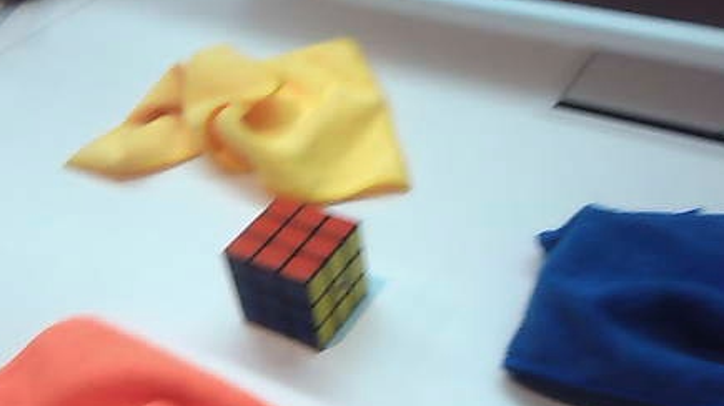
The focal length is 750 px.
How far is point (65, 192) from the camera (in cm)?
56.8
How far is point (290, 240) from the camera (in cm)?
41.9
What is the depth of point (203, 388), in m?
0.398
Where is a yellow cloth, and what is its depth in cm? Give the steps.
Location: (300, 118)
Endpoints: (107, 133), (389, 117)
Apparent size = sqrt((389 - 107)^2 + (133 - 117)^2) = 282 px
Physical size ≈ 22.6 cm
Depth = focal length * physical size / apparent size = 750 * 22.6 / 282 = 60.1 cm
